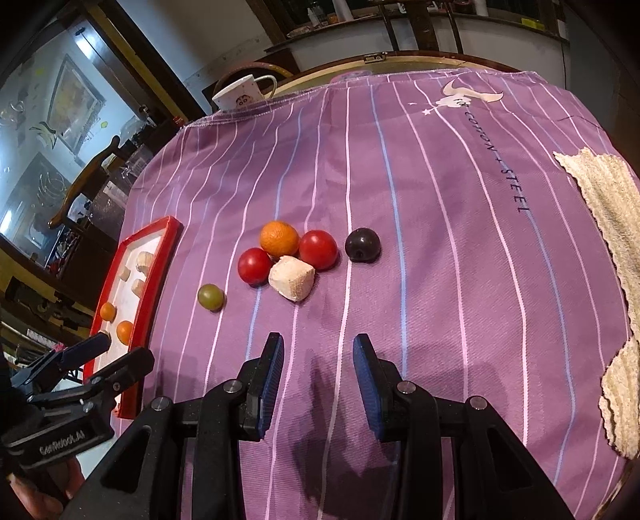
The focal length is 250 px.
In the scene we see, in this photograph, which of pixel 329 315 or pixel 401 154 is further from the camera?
pixel 401 154

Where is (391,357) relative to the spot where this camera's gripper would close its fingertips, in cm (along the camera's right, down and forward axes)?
(4.8, 1.7, 2.2)

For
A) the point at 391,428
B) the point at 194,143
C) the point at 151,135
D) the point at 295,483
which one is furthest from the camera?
the point at 151,135

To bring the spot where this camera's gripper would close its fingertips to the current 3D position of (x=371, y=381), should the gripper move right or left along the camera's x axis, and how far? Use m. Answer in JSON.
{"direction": "right", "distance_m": 0.019}

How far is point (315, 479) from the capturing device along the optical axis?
0.408 ft

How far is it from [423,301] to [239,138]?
46.5 centimetres

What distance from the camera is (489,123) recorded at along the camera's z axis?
0.682 feet

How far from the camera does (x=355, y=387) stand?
0.150 meters

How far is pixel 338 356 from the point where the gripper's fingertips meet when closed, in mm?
43

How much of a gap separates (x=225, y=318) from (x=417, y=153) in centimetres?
26.0

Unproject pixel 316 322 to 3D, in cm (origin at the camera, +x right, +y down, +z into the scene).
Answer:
(0.0, 3.5, 18.4)

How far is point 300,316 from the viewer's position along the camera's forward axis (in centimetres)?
19.2

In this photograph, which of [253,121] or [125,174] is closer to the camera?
[253,121]

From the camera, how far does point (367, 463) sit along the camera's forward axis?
120mm

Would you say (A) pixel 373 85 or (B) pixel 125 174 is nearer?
(A) pixel 373 85

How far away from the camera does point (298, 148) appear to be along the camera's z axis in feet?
1.019

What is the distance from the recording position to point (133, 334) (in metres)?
0.231

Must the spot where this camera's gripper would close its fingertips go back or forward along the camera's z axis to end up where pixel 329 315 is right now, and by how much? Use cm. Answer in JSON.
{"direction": "forward", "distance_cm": 5.3}

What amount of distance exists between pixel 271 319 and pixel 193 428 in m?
0.141

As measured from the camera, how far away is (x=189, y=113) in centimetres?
135.1

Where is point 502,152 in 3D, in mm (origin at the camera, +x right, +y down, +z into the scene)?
(201, -133, 184)

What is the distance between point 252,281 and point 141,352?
11.4 centimetres

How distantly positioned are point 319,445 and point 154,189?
0.534 meters

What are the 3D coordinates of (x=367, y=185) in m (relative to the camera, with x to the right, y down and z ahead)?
(0.051, -0.090, 0.230)

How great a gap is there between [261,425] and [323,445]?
100 millimetres

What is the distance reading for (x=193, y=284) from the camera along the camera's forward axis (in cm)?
26.2

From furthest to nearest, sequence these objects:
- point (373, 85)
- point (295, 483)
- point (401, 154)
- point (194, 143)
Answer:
1. point (194, 143)
2. point (373, 85)
3. point (401, 154)
4. point (295, 483)
